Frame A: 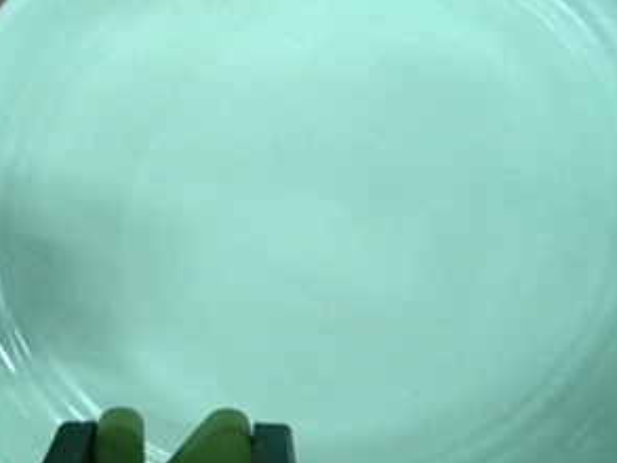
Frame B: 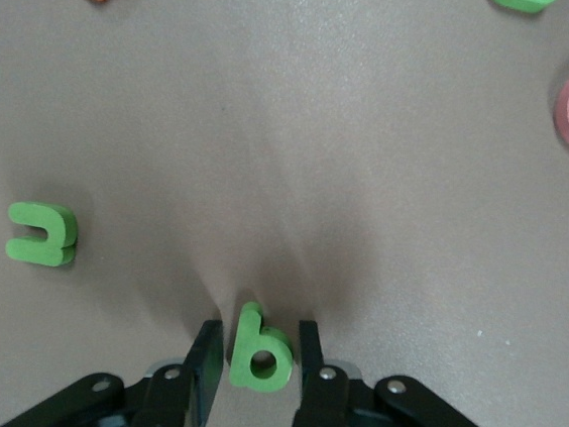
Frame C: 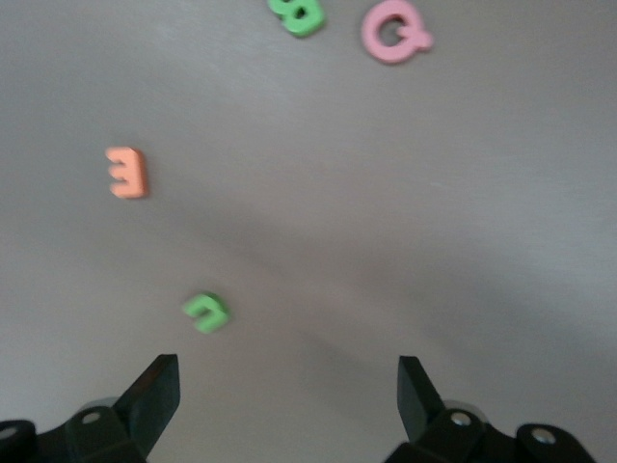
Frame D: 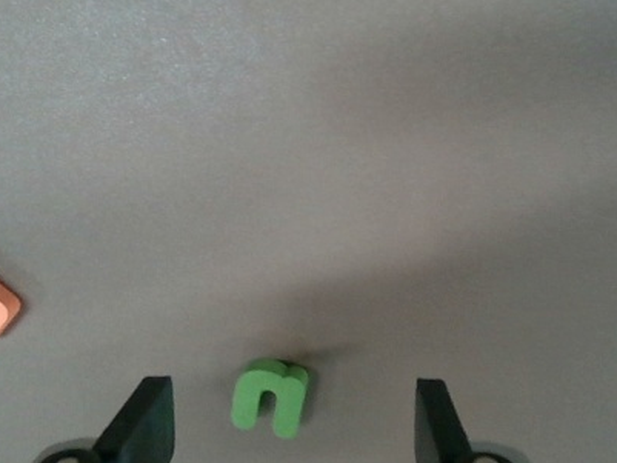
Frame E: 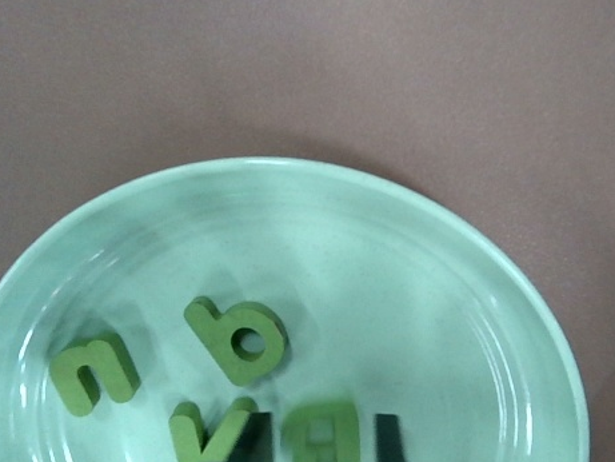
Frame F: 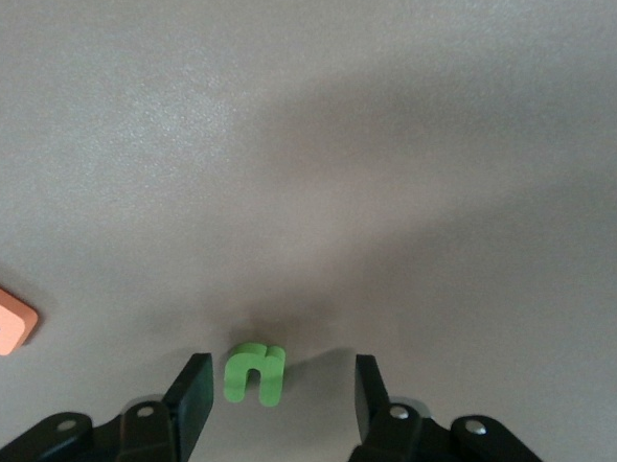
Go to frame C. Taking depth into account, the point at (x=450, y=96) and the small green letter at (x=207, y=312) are 8.6 inches apart.
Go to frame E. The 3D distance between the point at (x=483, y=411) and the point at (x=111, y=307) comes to 5.2 inches.
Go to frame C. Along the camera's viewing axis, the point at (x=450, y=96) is 8.9 inches out.
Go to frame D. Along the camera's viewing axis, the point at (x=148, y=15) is 7.1 inches out.
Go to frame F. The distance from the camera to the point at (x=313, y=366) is 6.6 inches.
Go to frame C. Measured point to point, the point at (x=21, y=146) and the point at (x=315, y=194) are 8.3 inches apart.
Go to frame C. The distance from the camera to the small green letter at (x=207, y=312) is 10.7 inches.
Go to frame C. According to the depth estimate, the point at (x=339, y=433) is 11.0 inches from the camera.
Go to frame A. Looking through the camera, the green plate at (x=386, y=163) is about 8.2 inches away.
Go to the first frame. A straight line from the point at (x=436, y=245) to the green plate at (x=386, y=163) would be 1.1 inches long.
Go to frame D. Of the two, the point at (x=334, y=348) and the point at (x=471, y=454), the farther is the point at (x=334, y=348).
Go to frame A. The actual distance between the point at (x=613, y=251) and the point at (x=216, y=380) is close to 4.4 inches.
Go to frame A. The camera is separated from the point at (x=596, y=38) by 7.7 inches.
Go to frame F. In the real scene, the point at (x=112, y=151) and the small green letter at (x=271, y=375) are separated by 4.1 inches, point to point.
